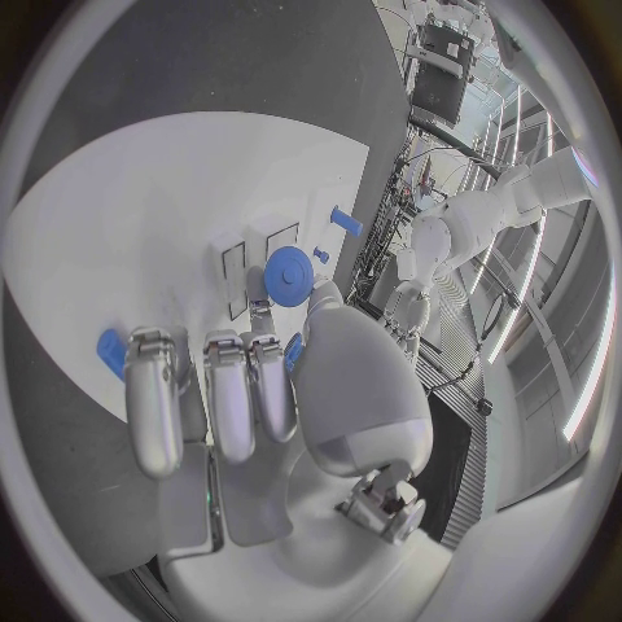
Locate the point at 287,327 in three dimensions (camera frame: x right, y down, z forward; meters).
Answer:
(-0.031, 0.022, 0.289)

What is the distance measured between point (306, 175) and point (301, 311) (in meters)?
0.193

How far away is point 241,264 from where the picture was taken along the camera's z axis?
123 millimetres

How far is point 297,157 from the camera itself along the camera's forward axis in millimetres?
127

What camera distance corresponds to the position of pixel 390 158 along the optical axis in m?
0.387

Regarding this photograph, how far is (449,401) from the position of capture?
1023 mm

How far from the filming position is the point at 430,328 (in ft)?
2.186

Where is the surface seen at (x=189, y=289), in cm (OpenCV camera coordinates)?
(-7.8, -1.1, 10.3)

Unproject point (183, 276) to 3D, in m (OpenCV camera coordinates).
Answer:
(-0.077, -0.017, 0.094)

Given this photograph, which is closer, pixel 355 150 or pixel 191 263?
pixel 191 263

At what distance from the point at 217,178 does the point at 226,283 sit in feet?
0.190

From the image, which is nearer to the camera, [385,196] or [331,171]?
[331,171]

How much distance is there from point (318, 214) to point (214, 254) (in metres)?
0.135

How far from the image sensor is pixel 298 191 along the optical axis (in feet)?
0.493

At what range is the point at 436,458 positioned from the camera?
895 millimetres

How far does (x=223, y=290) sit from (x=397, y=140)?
1.802 feet

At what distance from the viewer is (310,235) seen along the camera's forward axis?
0.204m

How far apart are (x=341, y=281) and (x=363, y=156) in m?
0.317

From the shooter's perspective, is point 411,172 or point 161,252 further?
point 411,172

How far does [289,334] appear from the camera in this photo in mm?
320

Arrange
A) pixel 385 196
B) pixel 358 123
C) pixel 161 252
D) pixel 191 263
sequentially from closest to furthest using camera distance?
pixel 161 252, pixel 191 263, pixel 358 123, pixel 385 196

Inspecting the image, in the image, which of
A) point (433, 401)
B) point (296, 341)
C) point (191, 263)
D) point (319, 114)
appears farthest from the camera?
point (433, 401)

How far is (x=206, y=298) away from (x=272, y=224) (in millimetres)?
71
